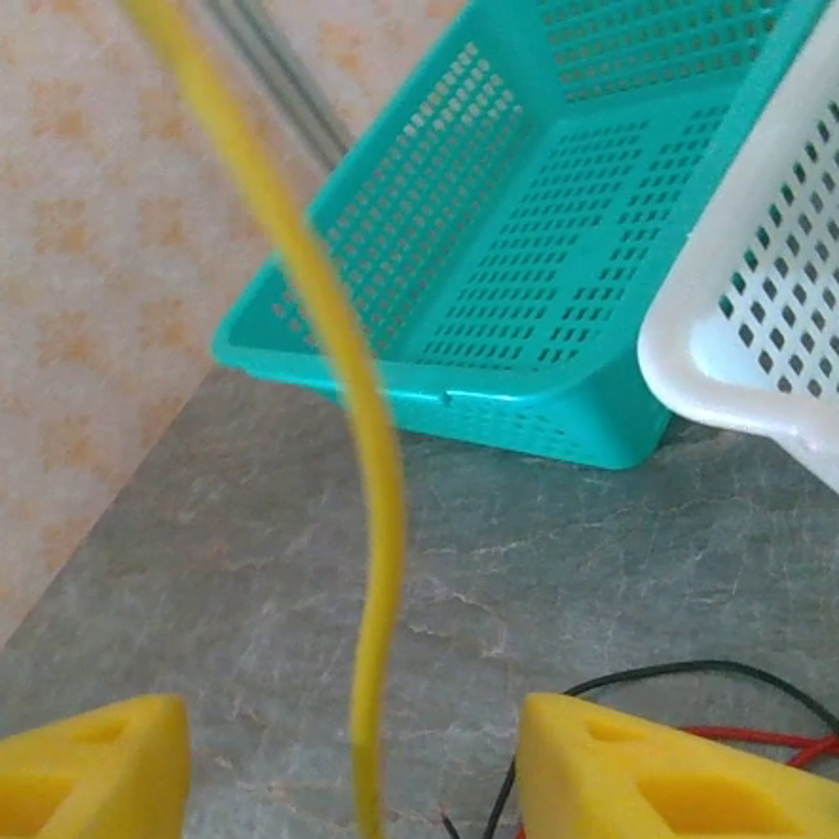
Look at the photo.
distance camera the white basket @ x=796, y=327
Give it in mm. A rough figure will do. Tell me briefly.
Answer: That's 262 millimeters.
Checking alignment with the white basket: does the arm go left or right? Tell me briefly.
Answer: Right, I think.
